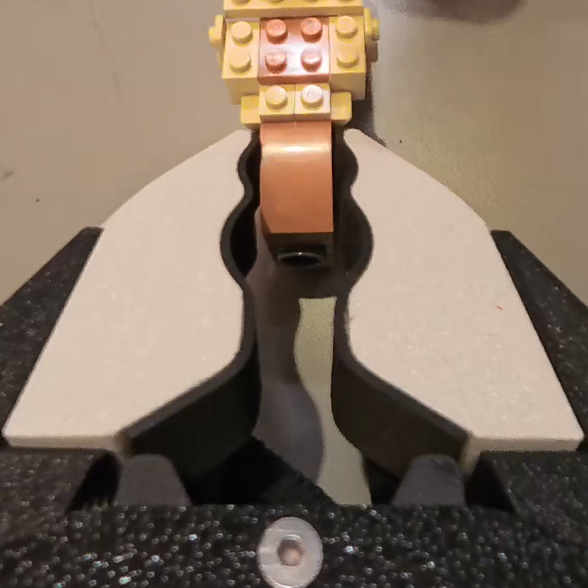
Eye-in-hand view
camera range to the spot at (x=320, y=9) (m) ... 0.113
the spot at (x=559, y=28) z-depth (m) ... 0.155
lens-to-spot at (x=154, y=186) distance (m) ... 0.103
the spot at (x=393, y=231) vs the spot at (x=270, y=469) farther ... spot at (x=270, y=469)
